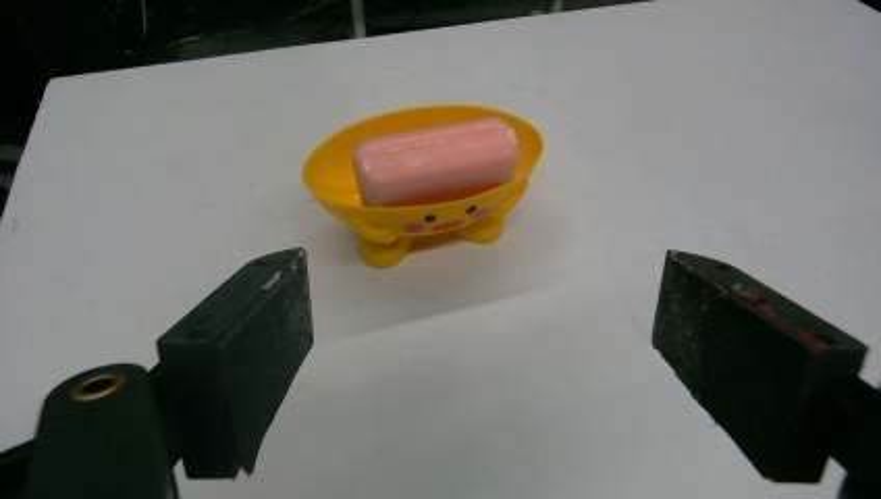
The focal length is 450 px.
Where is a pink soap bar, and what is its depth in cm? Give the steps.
Position in the image: (437, 159)
Edge pixels: (356, 178), (517, 150)
Span in pixels = √((517 - 356)² + (178 - 150)²) = 163 px
Real span ≈ 7.5 cm
Distance from the camera = focal length · real span / span in pixels = 450 · 7.5 / 163 = 20.7 cm
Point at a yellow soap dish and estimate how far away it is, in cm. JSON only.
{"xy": [387, 221], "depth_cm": 21.5}
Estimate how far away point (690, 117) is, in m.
0.355
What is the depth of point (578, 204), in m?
0.292
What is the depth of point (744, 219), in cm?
28.9
